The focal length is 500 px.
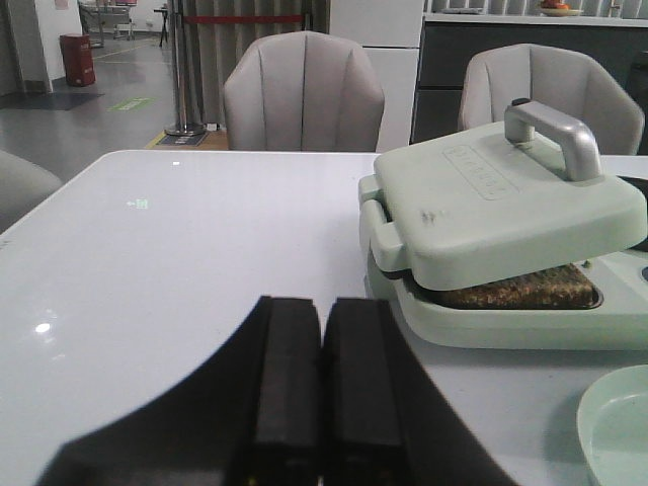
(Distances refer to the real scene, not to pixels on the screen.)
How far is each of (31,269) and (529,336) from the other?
466 millimetres

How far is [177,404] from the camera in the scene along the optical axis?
73 mm

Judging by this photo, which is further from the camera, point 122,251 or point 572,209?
point 122,251

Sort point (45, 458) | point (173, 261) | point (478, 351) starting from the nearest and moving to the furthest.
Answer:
1. point (45, 458)
2. point (478, 351)
3. point (173, 261)

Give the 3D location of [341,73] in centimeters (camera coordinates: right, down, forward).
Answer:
(5.2, -45.7, 154.7)

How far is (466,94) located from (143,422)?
4.372 feet

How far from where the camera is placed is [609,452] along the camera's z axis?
12.03 inches

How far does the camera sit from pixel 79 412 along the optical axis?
13.16 inches

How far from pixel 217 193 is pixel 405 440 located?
0.67 meters

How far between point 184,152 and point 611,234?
73.1 cm

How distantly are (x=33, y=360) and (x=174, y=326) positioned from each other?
10.4 centimetres

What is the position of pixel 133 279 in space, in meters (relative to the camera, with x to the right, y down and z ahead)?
(-0.189, 0.059, 0.491)

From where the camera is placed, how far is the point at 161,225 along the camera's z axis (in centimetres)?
61.0

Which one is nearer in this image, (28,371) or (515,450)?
(515,450)

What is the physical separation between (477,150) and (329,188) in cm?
29.8

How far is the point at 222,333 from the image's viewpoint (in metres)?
0.41

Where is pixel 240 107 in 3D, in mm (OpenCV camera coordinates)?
(-254, -339, 1498)

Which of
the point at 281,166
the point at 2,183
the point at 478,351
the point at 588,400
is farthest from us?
the point at 281,166

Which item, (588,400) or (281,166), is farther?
(281,166)

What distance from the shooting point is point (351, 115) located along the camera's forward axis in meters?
1.53

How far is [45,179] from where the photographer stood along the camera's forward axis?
722mm

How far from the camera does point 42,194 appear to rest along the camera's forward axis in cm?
70.4

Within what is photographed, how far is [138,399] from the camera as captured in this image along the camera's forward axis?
1.136 ft
